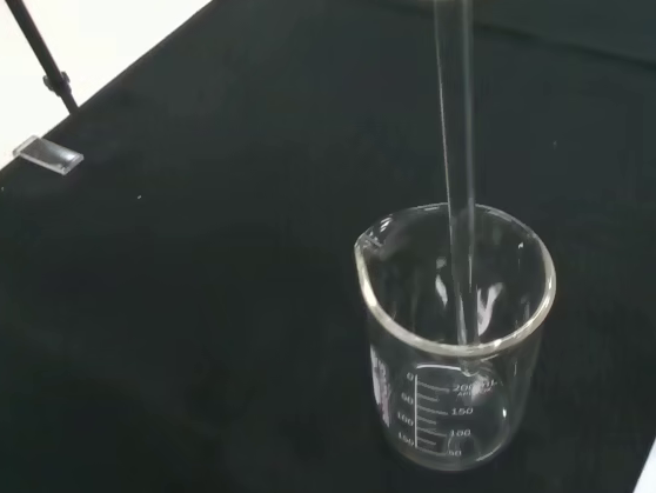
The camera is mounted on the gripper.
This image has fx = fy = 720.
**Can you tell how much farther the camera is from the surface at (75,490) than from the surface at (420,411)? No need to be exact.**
About 48 millimetres

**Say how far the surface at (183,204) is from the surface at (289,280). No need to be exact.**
About 93 millimetres

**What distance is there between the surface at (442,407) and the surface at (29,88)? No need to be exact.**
About 1833 millimetres

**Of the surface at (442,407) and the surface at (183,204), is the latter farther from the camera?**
Yes

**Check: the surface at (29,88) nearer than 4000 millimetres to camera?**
Yes

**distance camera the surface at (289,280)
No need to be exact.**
About 386 millimetres

